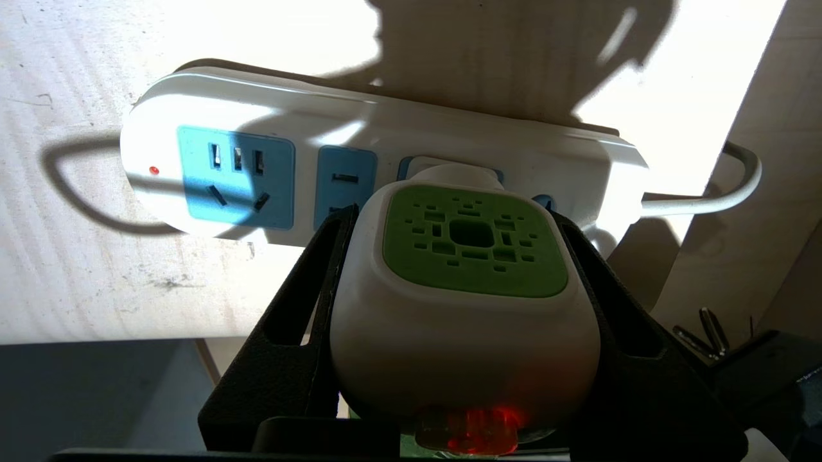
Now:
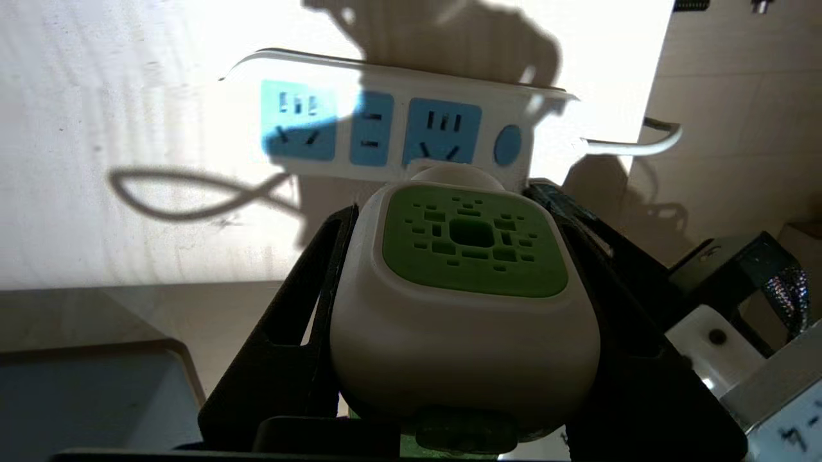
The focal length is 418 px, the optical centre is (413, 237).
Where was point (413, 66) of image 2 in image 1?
[404, 95]
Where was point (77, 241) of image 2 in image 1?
out of view
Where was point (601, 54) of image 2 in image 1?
[667, 75]
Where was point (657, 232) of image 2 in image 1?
hidden
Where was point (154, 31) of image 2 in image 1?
[37, 52]
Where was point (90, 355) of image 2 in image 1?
hidden
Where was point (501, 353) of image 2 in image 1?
on the gripper
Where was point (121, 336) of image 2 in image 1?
hidden
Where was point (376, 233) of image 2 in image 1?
on the gripper
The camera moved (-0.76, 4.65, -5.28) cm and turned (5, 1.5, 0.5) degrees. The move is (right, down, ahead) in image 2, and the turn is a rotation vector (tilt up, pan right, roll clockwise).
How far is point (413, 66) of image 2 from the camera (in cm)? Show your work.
In image 1: (404, 95)
Lens distortion: small
With the camera's turn undone = (404, 95) rotated by (-5, -1.5, -0.5) degrees = (392, 135)
Shift in y = 135 - 66 = 69 px
Pixels from centre = 135 - 237 = -102 px
Depth = (focal length * move down - pixels from centre * move ahead) / shift = (418 * 4.65 - (-102) * (-5.28)) / 69 = (1943.7 - 538.56) / 69 = 1405.14 / 69 = 20.4 cm
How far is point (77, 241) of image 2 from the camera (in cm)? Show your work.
In image 1: out of view, so can't triangulate
Depth by eye ≈ 23.3 cm
